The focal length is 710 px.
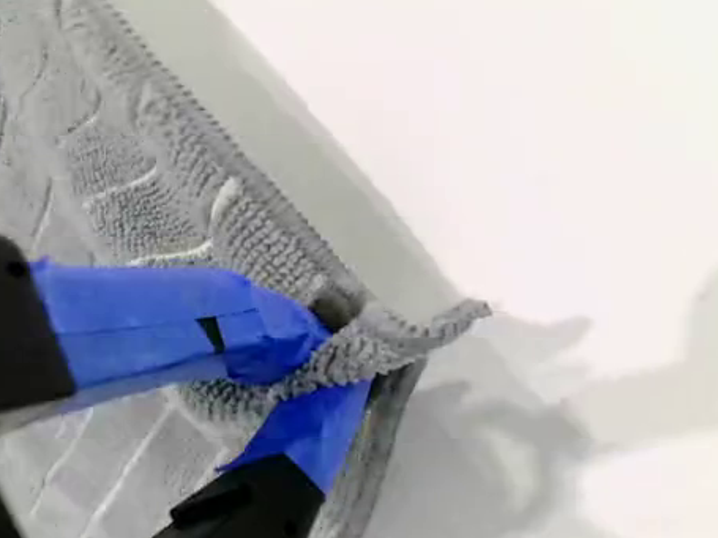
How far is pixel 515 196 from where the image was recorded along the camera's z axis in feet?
0.561

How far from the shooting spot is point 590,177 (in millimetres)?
162

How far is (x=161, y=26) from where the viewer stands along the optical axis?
0.699ft

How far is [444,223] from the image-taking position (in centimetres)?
18.0

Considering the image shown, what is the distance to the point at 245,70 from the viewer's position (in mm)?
202

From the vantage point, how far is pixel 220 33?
20.4 centimetres

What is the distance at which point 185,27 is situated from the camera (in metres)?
0.209
